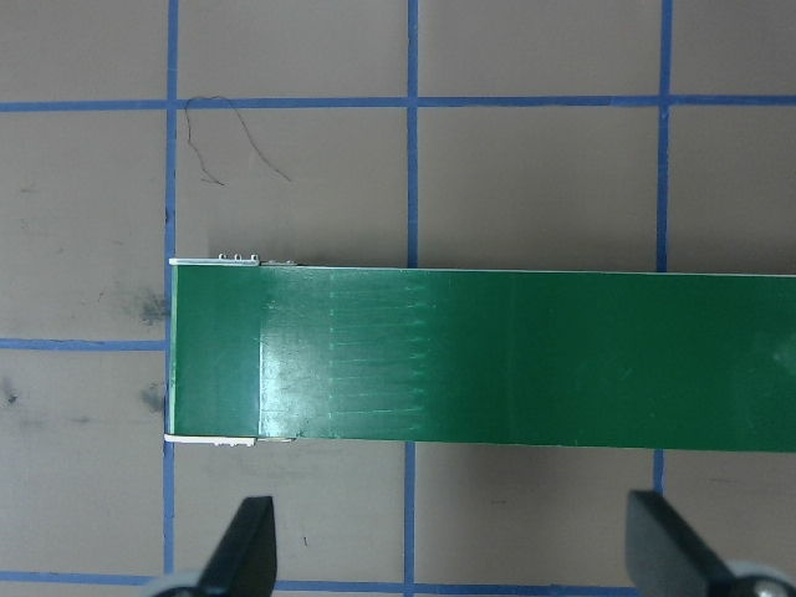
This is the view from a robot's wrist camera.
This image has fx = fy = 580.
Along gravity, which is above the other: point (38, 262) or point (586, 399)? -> point (586, 399)
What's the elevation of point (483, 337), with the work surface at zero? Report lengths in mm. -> 71
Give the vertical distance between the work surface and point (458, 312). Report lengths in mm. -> 71
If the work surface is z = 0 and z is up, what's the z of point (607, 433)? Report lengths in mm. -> 71
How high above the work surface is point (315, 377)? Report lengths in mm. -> 70
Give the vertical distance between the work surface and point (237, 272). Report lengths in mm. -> 71
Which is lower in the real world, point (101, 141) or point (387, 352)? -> point (101, 141)
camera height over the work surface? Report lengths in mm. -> 565
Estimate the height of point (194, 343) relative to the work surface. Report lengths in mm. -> 70
